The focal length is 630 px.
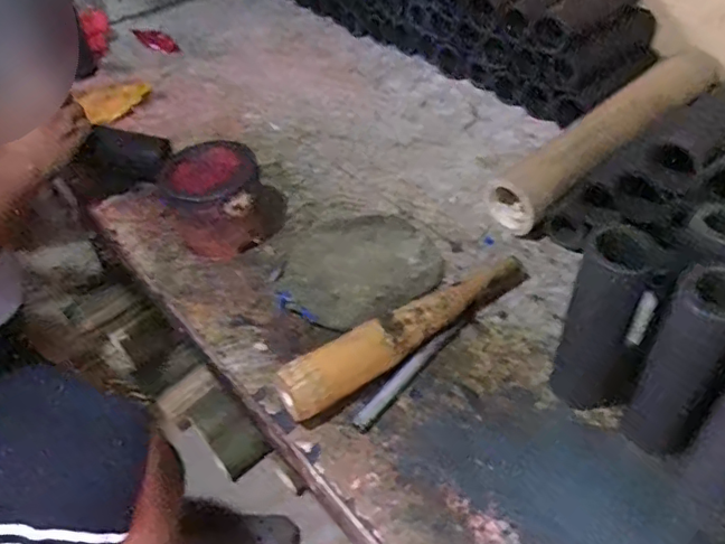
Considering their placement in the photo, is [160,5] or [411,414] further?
[160,5]

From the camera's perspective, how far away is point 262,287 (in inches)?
27.37

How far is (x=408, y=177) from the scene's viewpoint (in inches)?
32.95

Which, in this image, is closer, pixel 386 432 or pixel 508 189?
pixel 386 432

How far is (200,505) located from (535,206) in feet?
2.308

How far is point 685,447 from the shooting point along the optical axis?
0.514 metres

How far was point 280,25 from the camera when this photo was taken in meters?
1.179

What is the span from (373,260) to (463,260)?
0.106m

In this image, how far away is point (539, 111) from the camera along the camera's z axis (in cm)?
89.2

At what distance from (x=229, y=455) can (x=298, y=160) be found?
57.3 cm

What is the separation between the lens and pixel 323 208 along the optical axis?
2.498ft

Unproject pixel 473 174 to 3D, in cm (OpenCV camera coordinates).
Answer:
(14.8, -13.0, 83.8)

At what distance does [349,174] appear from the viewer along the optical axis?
2.735 feet

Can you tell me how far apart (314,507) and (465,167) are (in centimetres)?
63.2

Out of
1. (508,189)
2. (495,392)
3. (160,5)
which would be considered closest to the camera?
(495,392)

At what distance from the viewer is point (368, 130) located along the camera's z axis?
0.919 meters

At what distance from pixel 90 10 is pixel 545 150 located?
0.913 metres

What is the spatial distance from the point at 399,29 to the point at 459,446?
72.7 centimetres

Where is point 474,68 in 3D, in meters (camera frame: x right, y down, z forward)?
(0.171, -0.309, 0.960)

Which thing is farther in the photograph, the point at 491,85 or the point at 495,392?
the point at 491,85

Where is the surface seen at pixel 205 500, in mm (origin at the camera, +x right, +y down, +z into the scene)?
(-254, 370, 1019)

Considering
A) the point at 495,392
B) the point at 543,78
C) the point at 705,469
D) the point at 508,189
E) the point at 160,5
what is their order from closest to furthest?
the point at 705,469
the point at 495,392
the point at 508,189
the point at 543,78
the point at 160,5

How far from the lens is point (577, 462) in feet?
1.769
